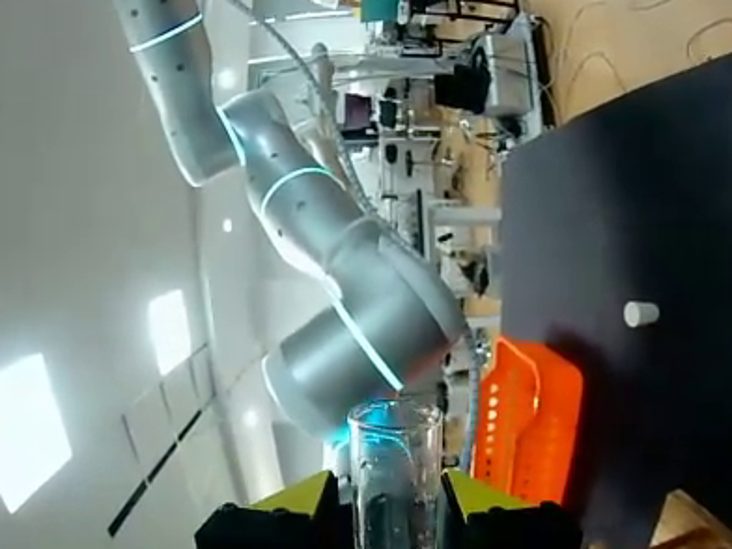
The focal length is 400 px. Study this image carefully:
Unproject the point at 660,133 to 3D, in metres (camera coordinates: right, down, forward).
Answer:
(0.239, -0.127, 0.248)

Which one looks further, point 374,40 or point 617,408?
point 374,40

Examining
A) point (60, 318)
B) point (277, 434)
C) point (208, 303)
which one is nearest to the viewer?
point (60, 318)

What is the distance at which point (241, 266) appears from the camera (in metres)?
4.856

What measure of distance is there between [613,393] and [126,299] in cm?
280.8

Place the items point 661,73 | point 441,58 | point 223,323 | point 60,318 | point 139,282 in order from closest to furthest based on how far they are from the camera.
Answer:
point 661,73
point 60,318
point 441,58
point 139,282
point 223,323

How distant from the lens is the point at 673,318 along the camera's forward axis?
0.248 m

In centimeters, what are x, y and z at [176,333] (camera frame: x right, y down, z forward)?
(-160.2, 45.4, 305.1)

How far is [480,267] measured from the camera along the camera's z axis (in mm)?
2512

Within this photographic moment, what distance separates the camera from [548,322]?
490 mm

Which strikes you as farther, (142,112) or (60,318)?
(142,112)

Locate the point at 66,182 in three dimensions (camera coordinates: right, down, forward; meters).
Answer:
(-1.706, -0.592, 1.752)

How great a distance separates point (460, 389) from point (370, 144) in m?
3.235

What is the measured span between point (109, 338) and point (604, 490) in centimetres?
262.0

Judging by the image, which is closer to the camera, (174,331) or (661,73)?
(661,73)

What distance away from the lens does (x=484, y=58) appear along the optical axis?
185.8 centimetres

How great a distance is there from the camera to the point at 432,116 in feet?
14.724

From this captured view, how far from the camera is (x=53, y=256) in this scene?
1645mm

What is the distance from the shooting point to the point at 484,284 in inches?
96.91

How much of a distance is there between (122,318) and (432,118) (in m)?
3.899

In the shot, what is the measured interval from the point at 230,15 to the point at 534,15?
3964 mm

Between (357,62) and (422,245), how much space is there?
124.6 centimetres

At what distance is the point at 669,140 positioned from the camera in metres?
0.238
